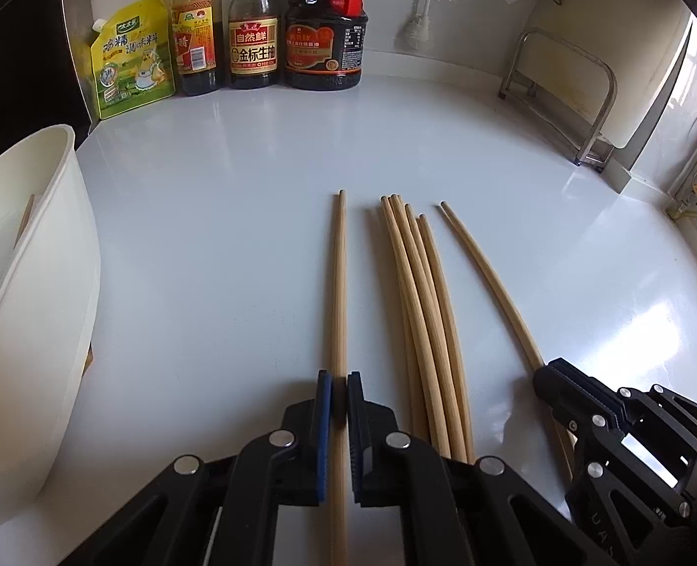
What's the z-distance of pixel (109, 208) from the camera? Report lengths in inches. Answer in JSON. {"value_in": 7.0}
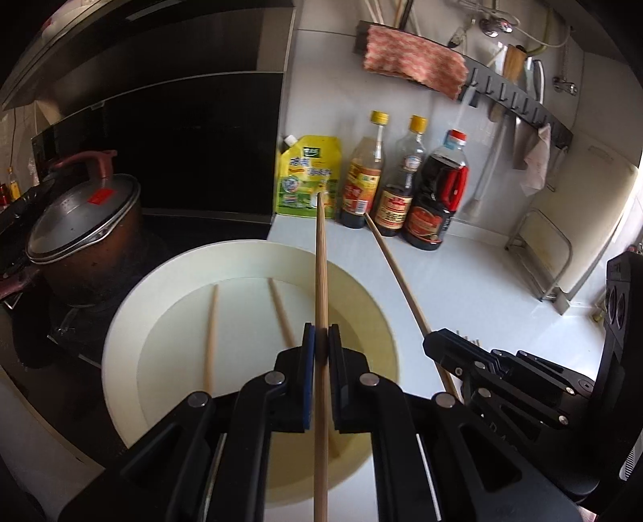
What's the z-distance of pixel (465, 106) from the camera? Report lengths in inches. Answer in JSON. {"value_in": 14.7}
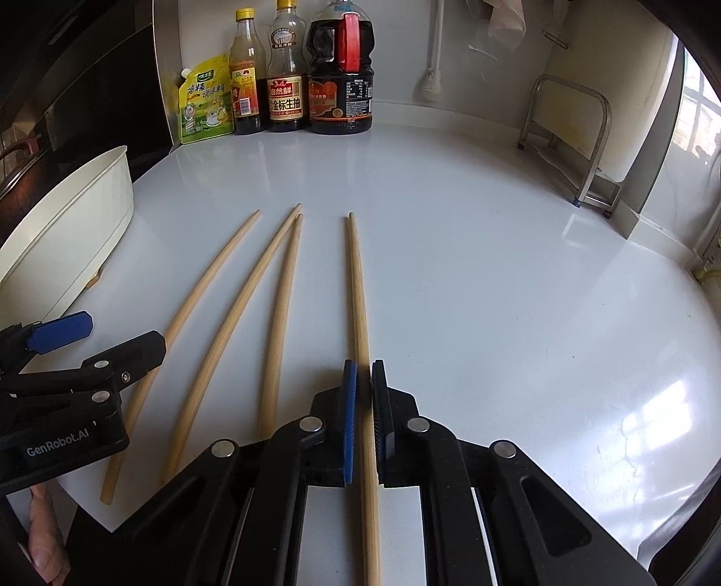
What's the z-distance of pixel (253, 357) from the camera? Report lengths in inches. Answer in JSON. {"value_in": 5.3}
